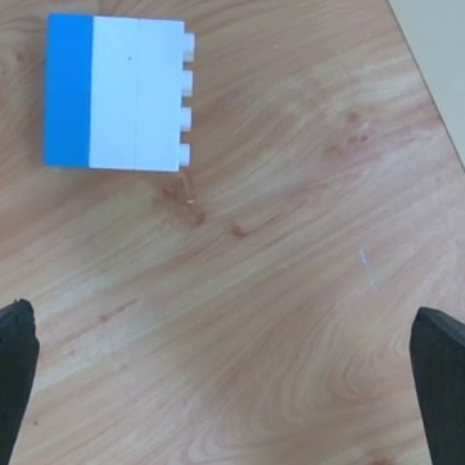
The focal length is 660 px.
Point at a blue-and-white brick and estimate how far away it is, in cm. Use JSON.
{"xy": [120, 81], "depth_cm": 28.1}
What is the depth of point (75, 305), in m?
0.32
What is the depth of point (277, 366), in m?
0.33
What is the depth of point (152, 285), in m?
0.32
